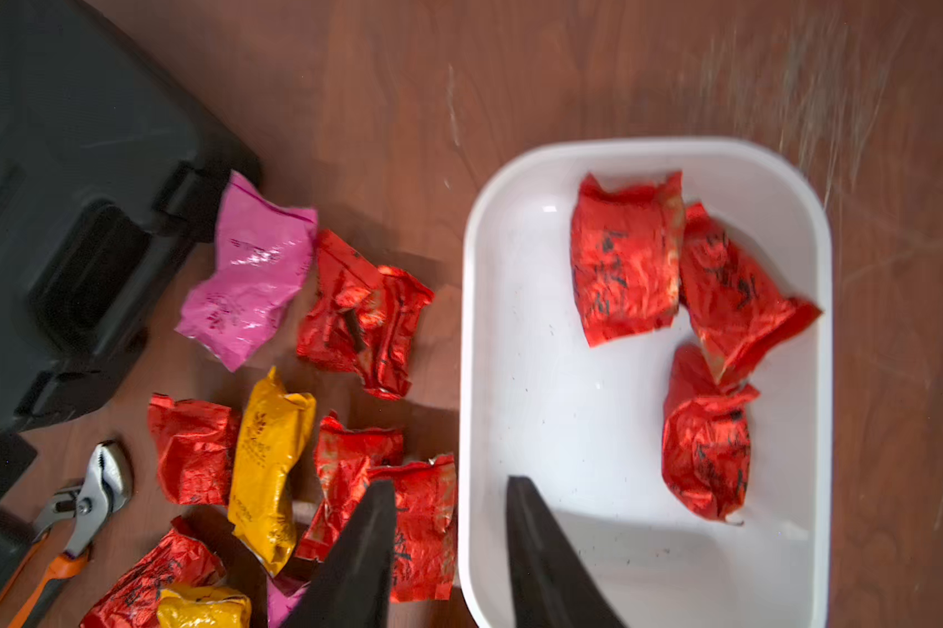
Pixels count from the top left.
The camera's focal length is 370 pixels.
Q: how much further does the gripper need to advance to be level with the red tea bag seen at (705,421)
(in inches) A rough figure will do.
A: Around 4 inches forward.
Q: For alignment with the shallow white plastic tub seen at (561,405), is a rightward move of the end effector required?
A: yes
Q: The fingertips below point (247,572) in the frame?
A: No.
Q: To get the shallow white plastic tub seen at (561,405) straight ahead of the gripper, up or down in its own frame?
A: Move the gripper down.
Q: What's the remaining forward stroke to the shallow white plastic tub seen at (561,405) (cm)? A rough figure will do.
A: About 13 centimeters along the axis.
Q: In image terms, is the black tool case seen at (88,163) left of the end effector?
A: yes
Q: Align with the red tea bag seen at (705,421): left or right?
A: Right, no doubt.
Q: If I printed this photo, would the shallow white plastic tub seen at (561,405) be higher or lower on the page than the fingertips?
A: The shallow white plastic tub seen at (561,405) is higher in the photo.
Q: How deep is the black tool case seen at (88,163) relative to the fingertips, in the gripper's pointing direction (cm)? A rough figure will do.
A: That'd be 17 centimeters.
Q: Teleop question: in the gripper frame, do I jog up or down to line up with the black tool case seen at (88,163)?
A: Shift up.
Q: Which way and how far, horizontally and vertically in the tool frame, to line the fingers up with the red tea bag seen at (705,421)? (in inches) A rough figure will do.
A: Go 5 inches right and 3 inches down.
